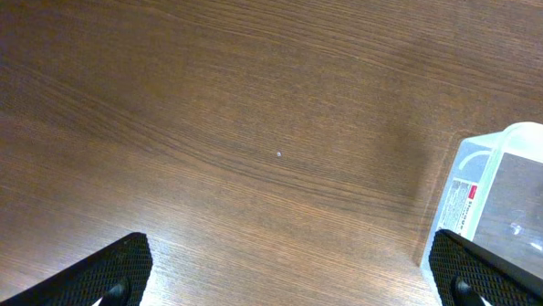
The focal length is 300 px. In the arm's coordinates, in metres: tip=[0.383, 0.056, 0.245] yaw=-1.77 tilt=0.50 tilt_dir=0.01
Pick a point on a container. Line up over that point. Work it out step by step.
Container: at (512, 205)
Going straight down, the gripper lands at: (316, 177)
Error right in the picture ≈ 0.218 m
Error up in the picture ≈ -0.026 m
Picture right, in the arm's axes = (cos(yaw), sin(yaw)) = (cos(-1.77), sin(-1.77)) = (-0.198, -0.980)
Picture up, in the arm's axes = (-sin(yaw), cos(yaw)) = (0.980, -0.198)
Move = error right × picture right + error up × picture up = 0.218 × (-0.198, -0.980) + (-0.026) × (0.980, -0.198) = (-0.069, -0.208) m
New position = tip + move = (0.383, 0.056) + (-0.069, -0.208) = (0.314, -0.152) m
Distance to move = √((-0.069)² + (-0.208)²) = 0.219 m
Already lined up (within 0.02 m)? 0.219 ≥ 0.02, so no
